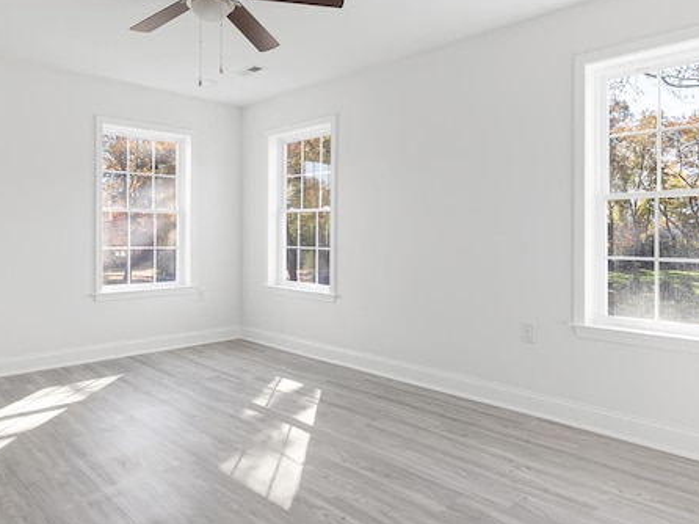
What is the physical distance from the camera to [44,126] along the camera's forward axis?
464 cm

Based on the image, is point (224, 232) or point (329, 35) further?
point (224, 232)

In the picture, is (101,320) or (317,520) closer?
(317,520)

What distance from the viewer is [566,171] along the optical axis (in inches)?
148

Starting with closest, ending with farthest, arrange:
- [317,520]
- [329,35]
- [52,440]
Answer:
[317,520] < [52,440] < [329,35]

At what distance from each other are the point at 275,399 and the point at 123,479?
59.3 inches

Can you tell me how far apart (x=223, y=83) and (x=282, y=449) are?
3715mm

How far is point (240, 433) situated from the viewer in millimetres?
3366

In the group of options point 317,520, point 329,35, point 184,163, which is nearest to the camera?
point 317,520

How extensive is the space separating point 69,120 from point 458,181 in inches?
143

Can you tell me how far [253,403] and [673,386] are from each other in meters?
2.69

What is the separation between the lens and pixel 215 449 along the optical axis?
3.11 m

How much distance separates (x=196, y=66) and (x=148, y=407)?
2.96m

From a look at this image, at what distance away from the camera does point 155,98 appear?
545 cm

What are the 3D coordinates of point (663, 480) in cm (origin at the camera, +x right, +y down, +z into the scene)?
(161, 113, 301)

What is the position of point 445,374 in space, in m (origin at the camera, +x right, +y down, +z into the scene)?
(0.76, 0.90, 4.47)

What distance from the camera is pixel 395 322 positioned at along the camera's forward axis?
4.81 meters

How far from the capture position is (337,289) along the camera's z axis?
528 centimetres

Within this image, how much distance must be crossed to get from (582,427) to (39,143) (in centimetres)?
495

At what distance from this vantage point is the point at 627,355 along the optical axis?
11.7 feet

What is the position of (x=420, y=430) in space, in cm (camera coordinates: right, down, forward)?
(45, 109, 357)

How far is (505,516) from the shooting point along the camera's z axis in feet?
8.38

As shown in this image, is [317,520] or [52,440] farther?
[52,440]
